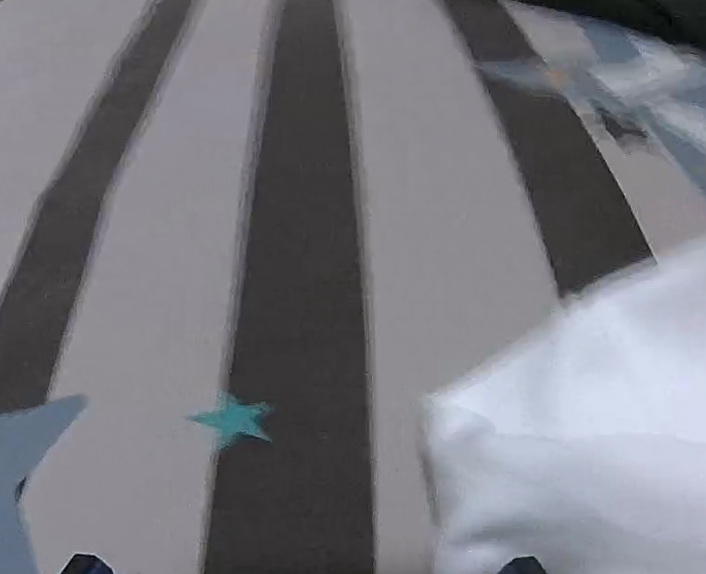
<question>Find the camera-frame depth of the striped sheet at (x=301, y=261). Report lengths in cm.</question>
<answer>19.8</answer>
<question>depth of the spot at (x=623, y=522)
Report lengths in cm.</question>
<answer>11.8</answer>
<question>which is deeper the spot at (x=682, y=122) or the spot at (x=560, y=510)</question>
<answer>spot at (x=682, y=122)</answer>
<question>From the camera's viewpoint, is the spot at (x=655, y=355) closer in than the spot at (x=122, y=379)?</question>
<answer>Yes</answer>
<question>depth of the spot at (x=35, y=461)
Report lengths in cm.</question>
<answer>15.1</answer>
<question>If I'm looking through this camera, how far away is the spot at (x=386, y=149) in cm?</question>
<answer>24.2</answer>
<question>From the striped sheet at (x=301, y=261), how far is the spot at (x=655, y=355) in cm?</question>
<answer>12.0</answer>
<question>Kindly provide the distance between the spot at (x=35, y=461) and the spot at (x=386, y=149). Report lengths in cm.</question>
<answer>18.3</answer>
